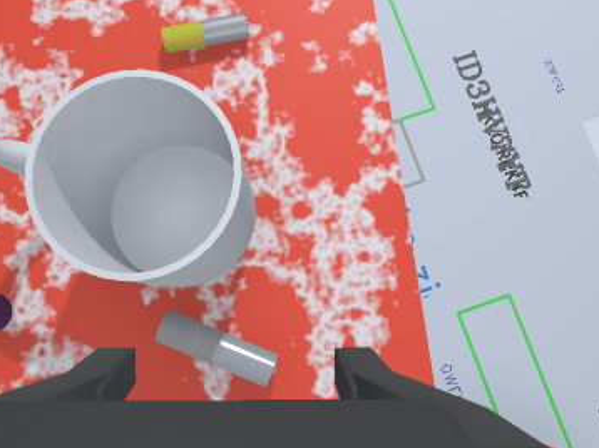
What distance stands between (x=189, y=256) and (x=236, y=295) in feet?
0.31

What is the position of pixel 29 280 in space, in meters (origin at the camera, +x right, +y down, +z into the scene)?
(-0.155, 0.032, 0.273)

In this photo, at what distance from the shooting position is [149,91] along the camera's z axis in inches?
8.29

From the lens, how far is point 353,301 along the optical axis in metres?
0.28

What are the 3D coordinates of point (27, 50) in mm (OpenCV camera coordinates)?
(-166, -105, 294)

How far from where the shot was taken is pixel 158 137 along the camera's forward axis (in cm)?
26.7

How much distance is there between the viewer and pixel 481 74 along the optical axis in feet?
0.99

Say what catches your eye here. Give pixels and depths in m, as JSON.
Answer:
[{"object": "mug", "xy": [138, 181], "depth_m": 0.279}, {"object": "battery", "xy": [216, 348], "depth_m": 0.252}]

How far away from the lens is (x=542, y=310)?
0.916 ft

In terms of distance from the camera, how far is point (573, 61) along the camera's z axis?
0.996ft

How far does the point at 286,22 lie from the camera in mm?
302

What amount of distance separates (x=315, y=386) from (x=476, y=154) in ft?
0.54

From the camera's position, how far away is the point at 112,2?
301 millimetres
